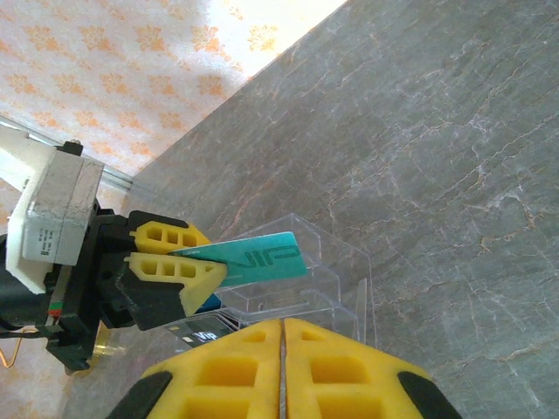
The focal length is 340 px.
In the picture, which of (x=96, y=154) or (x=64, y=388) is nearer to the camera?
(x=64, y=388)

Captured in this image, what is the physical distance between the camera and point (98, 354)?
594 mm

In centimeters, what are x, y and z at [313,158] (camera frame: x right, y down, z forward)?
(3.5, -5.6, 39.6)

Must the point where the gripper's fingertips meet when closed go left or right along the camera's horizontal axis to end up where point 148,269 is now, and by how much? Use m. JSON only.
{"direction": "left", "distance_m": 0.084}

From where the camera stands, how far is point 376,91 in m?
0.37

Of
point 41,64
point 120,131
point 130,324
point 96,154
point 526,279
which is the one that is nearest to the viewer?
point 526,279

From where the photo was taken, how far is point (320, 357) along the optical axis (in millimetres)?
70

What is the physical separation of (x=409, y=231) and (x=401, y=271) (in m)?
0.03

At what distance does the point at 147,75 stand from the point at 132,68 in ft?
0.09

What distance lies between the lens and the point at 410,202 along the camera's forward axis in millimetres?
285

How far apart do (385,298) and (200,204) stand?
0.36 m

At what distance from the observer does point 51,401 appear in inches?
26.45

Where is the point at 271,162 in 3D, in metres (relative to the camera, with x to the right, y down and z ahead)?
(-0.016, -0.058, 0.453)

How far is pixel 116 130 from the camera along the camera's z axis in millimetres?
761

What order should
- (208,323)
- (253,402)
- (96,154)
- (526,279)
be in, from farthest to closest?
1. (96,154)
2. (208,323)
3. (526,279)
4. (253,402)

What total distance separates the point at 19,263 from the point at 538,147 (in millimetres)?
320

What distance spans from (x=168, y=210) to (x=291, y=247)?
46.5 cm

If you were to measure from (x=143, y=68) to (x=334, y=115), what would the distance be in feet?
1.33

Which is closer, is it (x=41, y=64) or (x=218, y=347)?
(x=218, y=347)

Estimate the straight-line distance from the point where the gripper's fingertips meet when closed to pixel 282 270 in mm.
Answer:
147

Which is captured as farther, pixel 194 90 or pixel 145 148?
pixel 145 148

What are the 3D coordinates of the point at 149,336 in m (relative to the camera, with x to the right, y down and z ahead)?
(-0.196, 0.191, 0.498)

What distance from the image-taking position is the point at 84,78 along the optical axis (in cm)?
64.3

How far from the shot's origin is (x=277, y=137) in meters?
0.47

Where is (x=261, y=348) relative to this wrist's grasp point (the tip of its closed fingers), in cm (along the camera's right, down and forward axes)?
(-0.5, -0.5, -2.0)

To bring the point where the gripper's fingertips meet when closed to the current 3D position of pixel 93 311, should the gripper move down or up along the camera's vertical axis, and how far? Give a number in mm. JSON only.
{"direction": "down", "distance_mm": 25}

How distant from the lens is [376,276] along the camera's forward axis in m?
0.28
